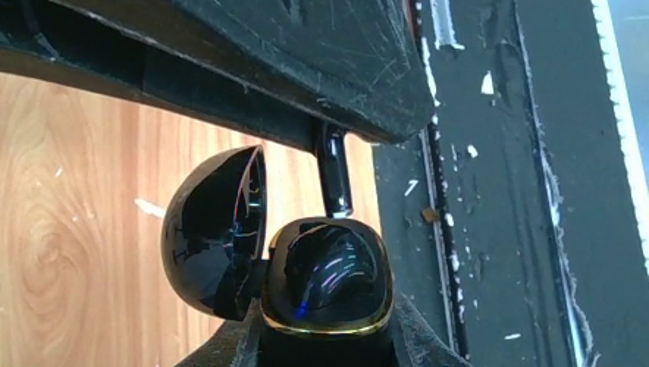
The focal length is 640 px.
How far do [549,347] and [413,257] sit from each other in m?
0.09

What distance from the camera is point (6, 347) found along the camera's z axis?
0.29 meters

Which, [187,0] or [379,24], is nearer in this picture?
[187,0]

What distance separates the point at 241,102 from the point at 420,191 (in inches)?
9.54

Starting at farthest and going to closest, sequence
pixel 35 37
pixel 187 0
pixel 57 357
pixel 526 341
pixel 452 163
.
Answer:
pixel 452 163 → pixel 526 341 → pixel 57 357 → pixel 35 37 → pixel 187 0

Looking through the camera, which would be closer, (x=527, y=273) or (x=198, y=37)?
(x=198, y=37)

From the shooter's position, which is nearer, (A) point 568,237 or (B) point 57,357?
(B) point 57,357

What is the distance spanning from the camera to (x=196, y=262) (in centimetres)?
10.5

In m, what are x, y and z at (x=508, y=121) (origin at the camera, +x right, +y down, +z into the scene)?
(0.108, -0.036, 0.372)

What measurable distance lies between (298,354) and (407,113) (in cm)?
5.0

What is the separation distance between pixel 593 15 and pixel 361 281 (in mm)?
363

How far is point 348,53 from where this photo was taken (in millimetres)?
111

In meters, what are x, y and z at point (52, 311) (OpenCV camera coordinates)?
(-0.128, 0.060, 0.295)

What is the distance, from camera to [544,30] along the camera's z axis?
1.283 ft

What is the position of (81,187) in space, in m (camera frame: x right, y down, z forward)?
(-0.119, 0.002, 0.314)

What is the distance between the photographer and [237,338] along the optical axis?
0.360 feet

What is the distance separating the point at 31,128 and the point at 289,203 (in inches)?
5.24

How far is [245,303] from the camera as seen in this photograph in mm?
111

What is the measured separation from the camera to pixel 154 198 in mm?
319

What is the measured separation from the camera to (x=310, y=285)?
9.8 centimetres

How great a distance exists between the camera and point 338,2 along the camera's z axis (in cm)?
11.0

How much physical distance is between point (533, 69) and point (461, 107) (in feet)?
0.17

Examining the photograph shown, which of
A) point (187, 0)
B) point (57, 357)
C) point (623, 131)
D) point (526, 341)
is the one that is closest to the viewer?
point (187, 0)
